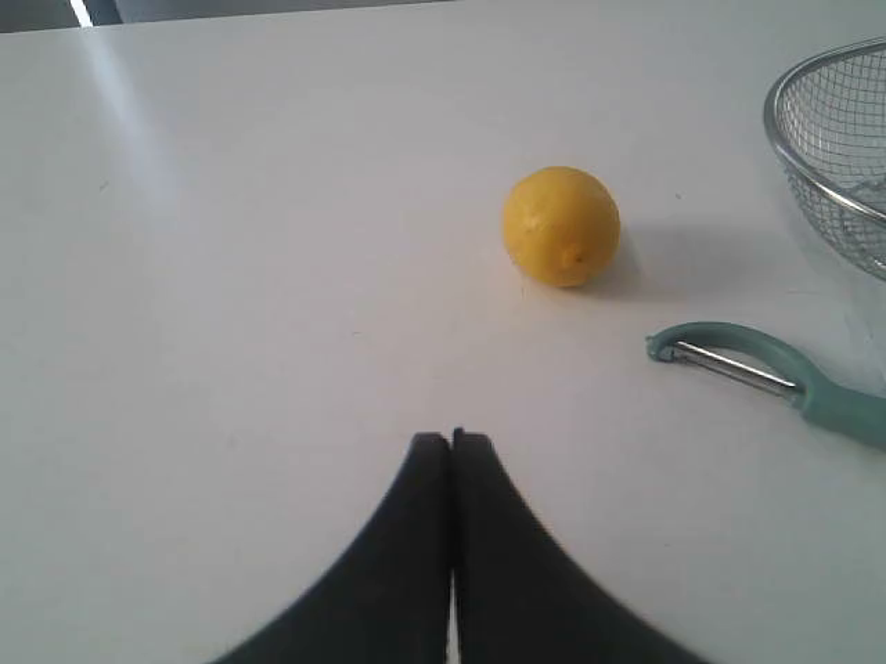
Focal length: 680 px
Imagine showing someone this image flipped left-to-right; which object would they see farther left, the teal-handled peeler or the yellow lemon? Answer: The teal-handled peeler.
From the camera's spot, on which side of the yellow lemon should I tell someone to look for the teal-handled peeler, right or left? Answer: Right.
